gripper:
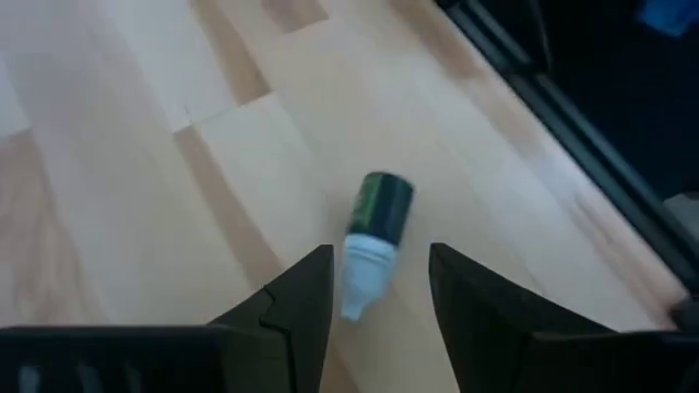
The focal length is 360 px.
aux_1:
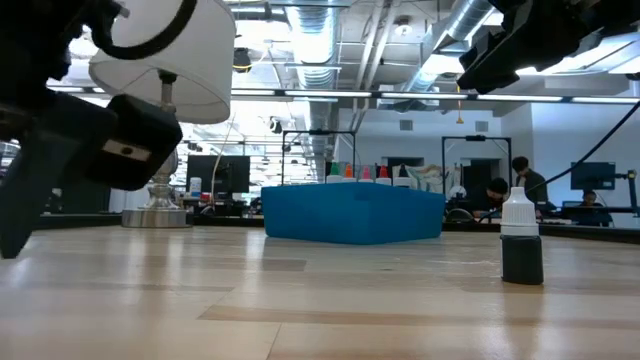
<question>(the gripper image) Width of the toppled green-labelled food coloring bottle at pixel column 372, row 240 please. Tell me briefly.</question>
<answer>The toppled green-labelled food coloring bottle at pixel column 372, row 240: about 1.8 cm.</answer>
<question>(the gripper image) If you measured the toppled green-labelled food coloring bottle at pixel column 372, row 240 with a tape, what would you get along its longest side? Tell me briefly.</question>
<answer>5.0 cm end to end.</answer>
